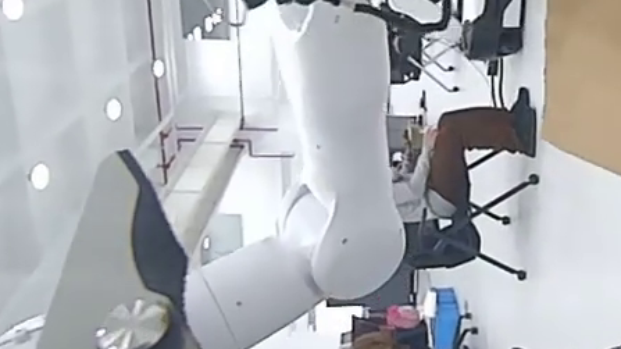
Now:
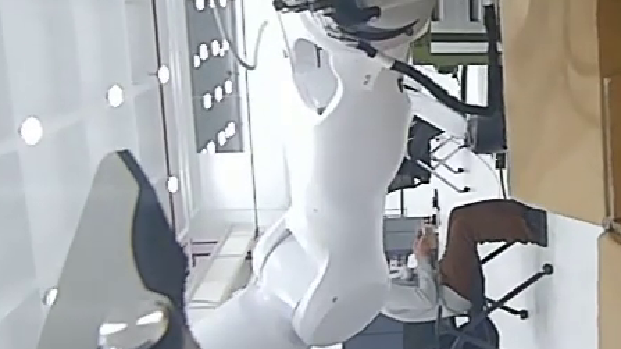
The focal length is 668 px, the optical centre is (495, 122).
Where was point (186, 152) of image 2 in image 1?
[172, 37]
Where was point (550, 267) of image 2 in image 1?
[536, 178]
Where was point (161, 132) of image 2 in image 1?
[146, 15]
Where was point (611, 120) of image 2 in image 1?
out of view
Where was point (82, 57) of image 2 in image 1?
out of view
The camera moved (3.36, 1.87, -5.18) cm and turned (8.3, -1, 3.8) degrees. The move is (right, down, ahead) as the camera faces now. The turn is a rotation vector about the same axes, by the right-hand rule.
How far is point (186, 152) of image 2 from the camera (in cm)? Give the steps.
Same point in image 1: (172, 37)
Lens distortion: small
Without the rotation = (172, 37) rotated by (-8.3, 1, -3.8) degrees = (186, 155)
Shift in y = 155 - 152 = 3 px, too small to triangulate
Depth by eye ~ 635.5 cm
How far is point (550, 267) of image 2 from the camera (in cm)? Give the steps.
Same point in image 1: (536, 178)
Lens distortion: small
Without the rotation = (536, 178) rotated by (-8.3, 1, -3.8) degrees = (556, 274)
Shift in y = 274 - 267 = 7 px, too small to triangulate
Depth by eye ~ 346.6 cm
